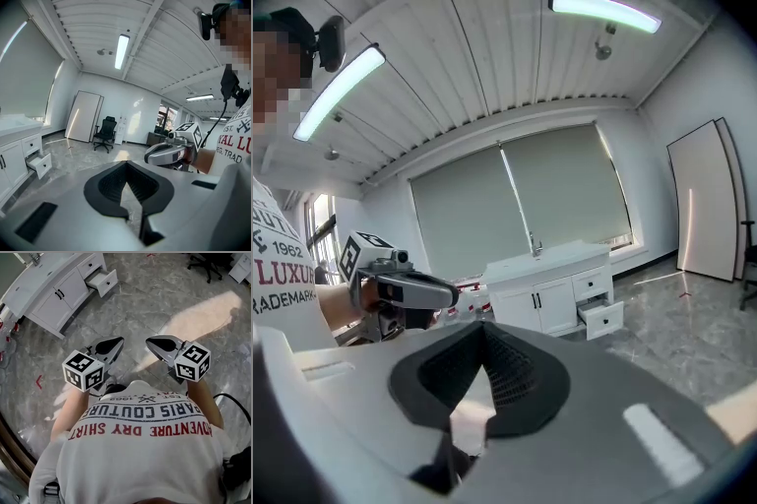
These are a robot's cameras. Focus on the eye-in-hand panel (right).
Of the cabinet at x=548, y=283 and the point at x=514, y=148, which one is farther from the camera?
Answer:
The point at x=514, y=148.
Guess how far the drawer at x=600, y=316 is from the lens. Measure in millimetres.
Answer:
About 929 millimetres.
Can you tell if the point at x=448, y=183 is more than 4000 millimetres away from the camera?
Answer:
No.
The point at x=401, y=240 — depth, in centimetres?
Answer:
About 227.5 centimetres.
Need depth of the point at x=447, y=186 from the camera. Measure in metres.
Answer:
About 2.290 metres.
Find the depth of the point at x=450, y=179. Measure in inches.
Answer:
About 89.5 inches.
